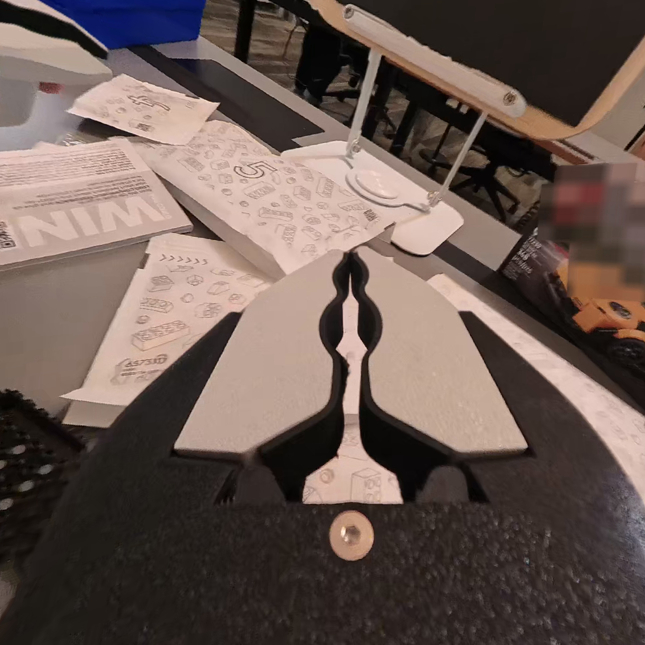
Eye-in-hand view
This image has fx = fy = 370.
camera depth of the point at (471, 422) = 6.9 centimetres
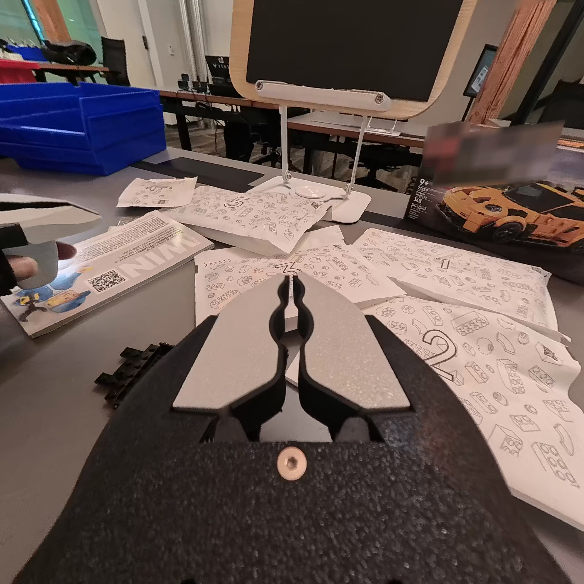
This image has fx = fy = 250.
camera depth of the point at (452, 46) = 30.5 centimetres
